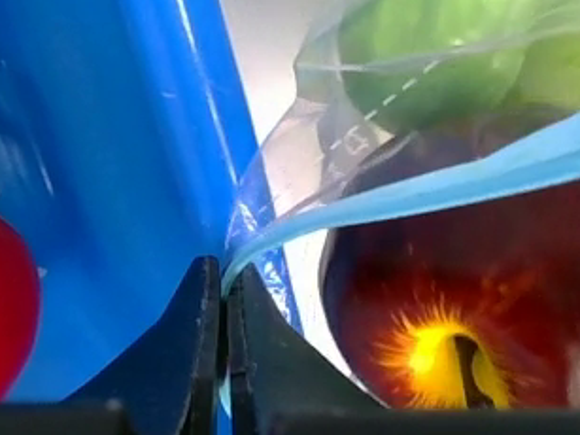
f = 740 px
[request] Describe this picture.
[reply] A close-up shows dark gripper fingers at the edge of a clear plastic bag with a light blue strip, with a dark red apple-like fruit and something green by the bag, and a blue surface with a bright red object on the left.
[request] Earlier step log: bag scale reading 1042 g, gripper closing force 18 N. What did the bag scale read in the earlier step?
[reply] The bag scale read 1042 g.
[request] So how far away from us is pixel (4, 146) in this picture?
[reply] 243 millimetres.
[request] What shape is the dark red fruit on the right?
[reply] It looks round, with a dip around its stem.
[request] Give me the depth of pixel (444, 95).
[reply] 202 millimetres.
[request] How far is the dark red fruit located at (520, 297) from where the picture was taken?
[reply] 141 millimetres.
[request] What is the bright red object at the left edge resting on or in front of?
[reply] The bright red object is against a shiny blue surface.
